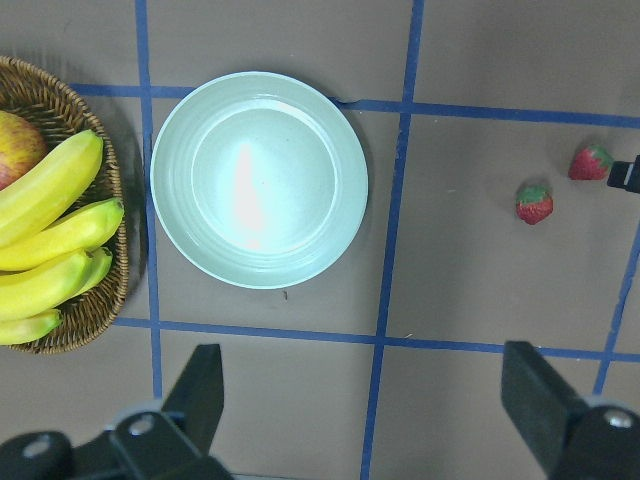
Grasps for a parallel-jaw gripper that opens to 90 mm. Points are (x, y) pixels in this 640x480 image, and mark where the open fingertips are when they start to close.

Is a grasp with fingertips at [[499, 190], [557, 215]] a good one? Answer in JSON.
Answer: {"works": true}

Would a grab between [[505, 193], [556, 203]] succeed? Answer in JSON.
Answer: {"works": true}

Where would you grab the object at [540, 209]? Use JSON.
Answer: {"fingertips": [[510, 226], [546, 176]]}

